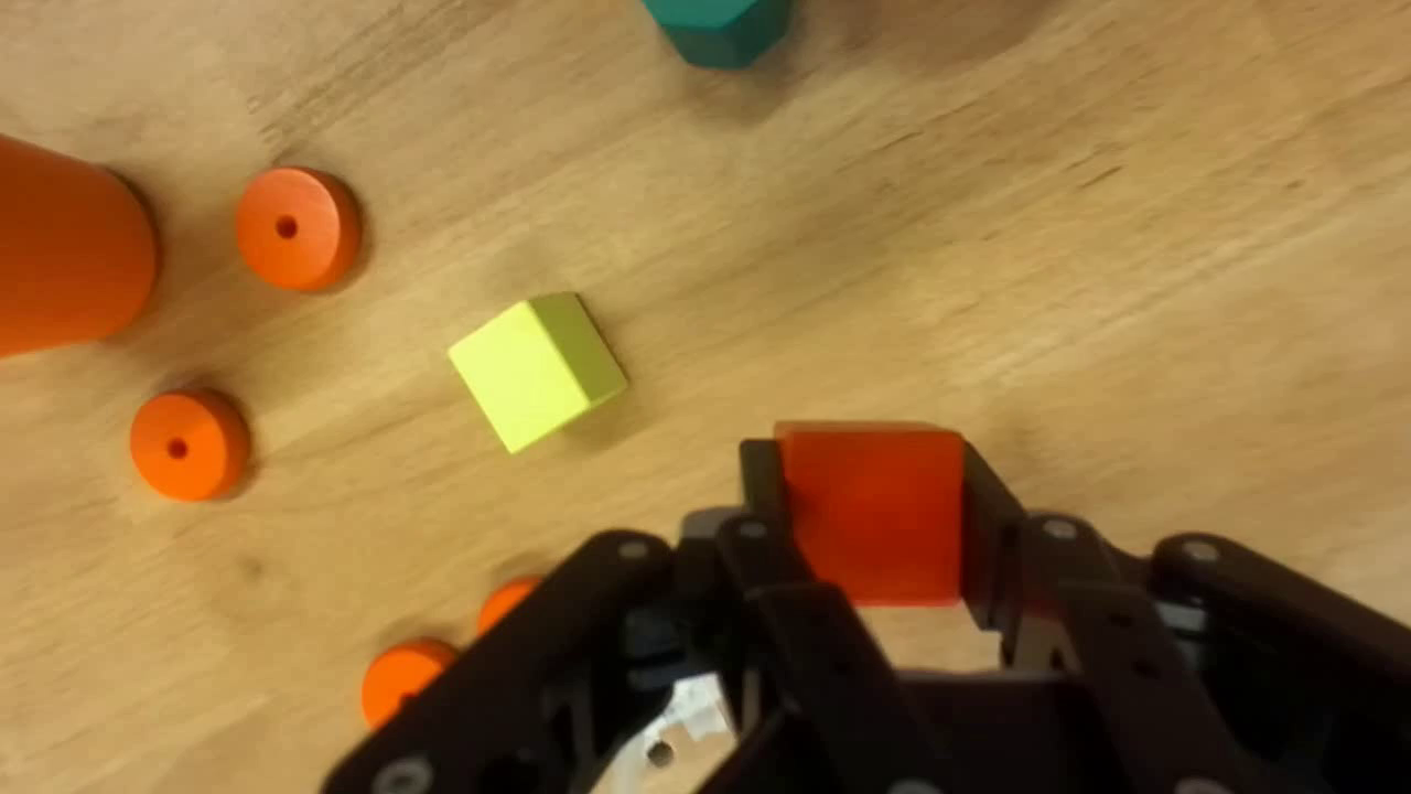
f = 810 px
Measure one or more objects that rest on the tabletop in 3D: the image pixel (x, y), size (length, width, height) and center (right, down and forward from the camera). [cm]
- yellow cube: [541, 364], [3.4, 3.4, 2.9], [-4.5, -0.9, 23.4] cm

